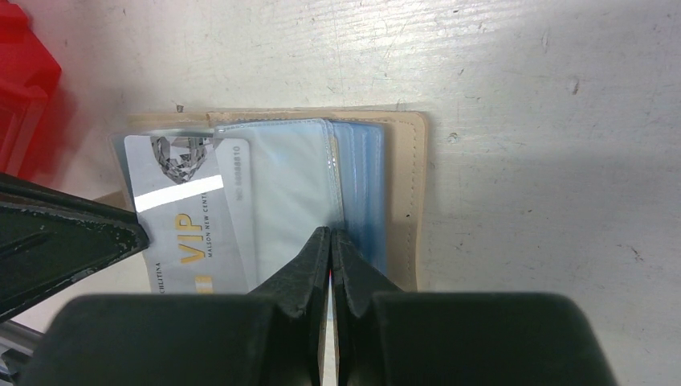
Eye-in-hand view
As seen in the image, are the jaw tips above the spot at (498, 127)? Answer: No.
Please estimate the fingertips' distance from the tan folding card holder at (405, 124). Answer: I'd put it at 0.055m.
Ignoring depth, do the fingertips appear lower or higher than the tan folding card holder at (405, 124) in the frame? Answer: In the frame, the fingertips appear lower than the tan folding card holder at (405, 124).
